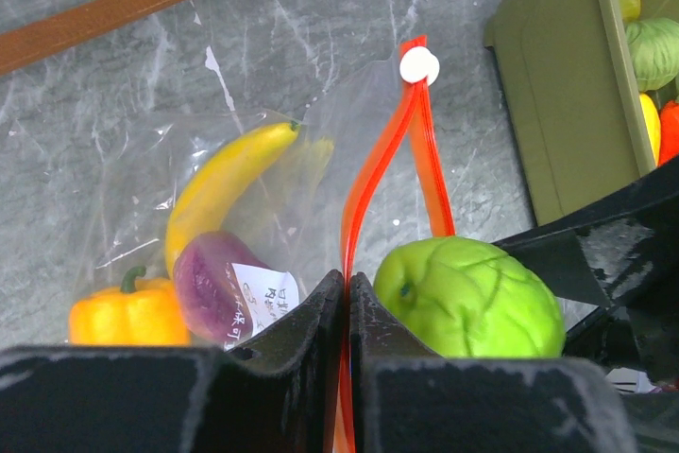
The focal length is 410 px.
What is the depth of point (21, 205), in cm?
28.5
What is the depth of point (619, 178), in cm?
37.9
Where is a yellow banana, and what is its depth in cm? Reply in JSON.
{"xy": [219, 183], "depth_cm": 27.9}
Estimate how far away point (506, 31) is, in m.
0.457
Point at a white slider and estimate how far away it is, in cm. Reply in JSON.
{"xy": [419, 65], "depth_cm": 17.2}
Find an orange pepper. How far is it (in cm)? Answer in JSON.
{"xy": [125, 316], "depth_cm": 25.1}
